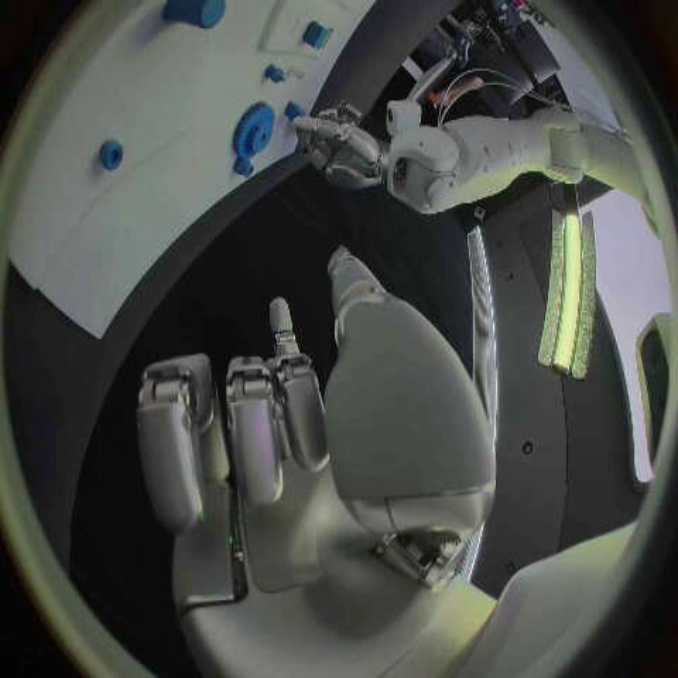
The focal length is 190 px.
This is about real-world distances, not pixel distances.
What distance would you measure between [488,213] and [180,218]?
3022mm

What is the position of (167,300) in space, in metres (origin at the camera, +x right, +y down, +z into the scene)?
(-0.252, -0.047, 0.224)

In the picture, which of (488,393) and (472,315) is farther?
(472,315)

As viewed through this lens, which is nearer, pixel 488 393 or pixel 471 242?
pixel 488 393

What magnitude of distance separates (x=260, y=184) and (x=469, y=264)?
91.67 inches

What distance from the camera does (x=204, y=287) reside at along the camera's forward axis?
271mm

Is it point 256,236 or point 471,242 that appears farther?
point 471,242

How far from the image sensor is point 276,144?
237mm

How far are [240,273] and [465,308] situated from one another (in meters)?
1.753

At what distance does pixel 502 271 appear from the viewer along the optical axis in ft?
4.693

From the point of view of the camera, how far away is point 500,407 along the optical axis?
1.002 meters

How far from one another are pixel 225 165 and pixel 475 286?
2.201 m

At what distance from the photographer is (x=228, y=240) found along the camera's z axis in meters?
0.302

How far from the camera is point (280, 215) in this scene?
0.395 metres

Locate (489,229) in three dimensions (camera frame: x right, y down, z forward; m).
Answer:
(1.961, -1.094, 1.773)

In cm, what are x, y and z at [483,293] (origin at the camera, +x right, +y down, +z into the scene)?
(149.5, -36.0, 152.9)

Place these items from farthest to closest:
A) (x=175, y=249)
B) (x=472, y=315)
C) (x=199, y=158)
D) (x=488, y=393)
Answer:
1. (x=472, y=315)
2. (x=488, y=393)
3. (x=175, y=249)
4. (x=199, y=158)

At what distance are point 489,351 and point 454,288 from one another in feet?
1.677

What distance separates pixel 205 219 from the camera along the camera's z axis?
9.27 inches

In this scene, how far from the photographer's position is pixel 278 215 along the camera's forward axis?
0.392 metres

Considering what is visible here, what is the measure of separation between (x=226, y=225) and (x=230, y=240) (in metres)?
0.025

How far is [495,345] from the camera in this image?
1.236m

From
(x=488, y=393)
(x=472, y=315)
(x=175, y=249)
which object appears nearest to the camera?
(x=175, y=249)
